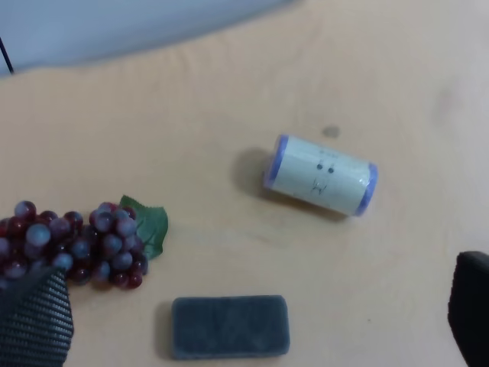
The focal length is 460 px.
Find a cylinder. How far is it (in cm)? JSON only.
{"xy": [311, 172], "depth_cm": 49.4}
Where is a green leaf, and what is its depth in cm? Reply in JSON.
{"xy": [151, 219], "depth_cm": 47.7}
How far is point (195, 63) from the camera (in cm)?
60.5
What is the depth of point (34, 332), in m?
0.10
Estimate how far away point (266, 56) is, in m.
0.63
